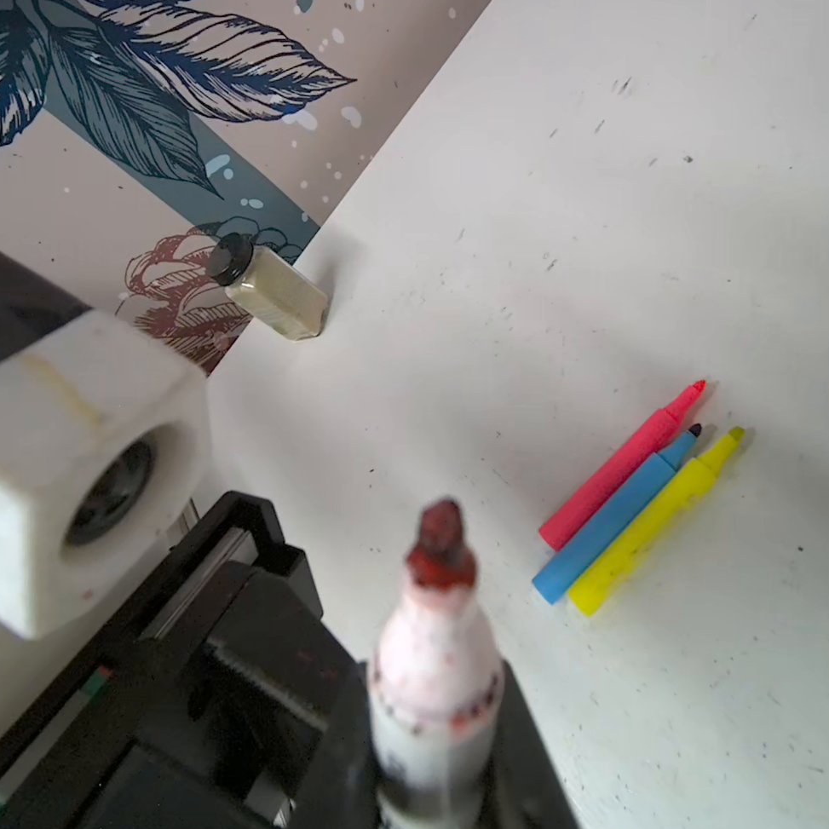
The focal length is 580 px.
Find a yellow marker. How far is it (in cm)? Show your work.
Location: (656, 525)
Opposite edges: (576, 606), (743, 429)
Span in the image = sqrt((743 - 576)^2 + (606 - 429)^2) = 243 px
Real span: about 11.9 cm
Distance from the camera = focal length * real span / span in the image = 580 * 11.9 / 243 = 28.4 cm
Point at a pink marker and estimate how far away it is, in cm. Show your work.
Location: (618, 468)
Opposite edges: (548, 542), (705, 384)
Span in the image = sqrt((705 - 548)^2 + (542 - 384)^2) = 223 px
Real span: about 11.7 cm
Distance from the camera = focal length * real span / span in the image = 580 * 11.7 / 223 = 30.4 cm
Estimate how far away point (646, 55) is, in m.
0.447
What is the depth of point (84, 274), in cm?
56.8
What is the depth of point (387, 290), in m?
0.505
